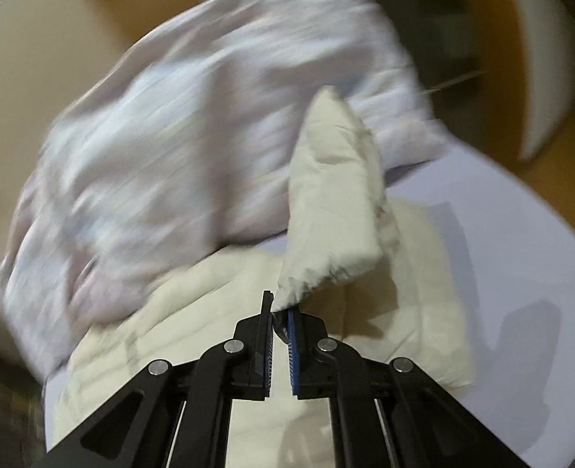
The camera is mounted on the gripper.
Question: Distance of the spot at pixel x=117, y=141 from the lens? Report lengths in millimetres. A rough figure will do.
Answer: 236

Question: Camera-to-spot at pixel x=385, y=93 range? Report lengths in millimetres. A rough figure will do.
Answer: 262

Question: Depth estimate for the spot at pixel x=354, y=134, please. Report lengths in millimetres. A rough figure will do.
Answer: 116

